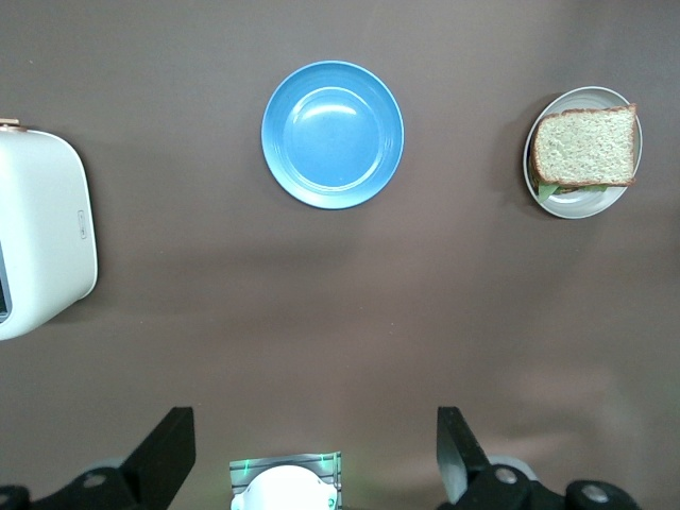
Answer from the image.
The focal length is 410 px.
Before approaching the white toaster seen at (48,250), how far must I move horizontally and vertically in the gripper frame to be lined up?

left 326 millimetres, up 46 millimetres

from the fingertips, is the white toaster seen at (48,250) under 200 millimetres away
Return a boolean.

false

